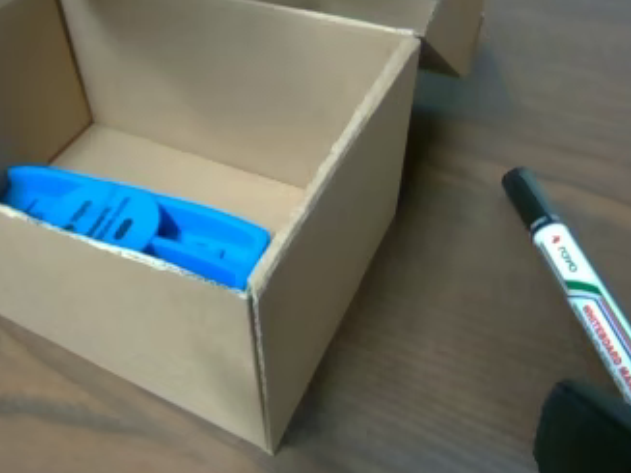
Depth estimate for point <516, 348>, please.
~26.3 cm.
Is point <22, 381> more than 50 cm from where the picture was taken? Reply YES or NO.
NO.
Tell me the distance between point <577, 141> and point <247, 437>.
~23.4 cm.
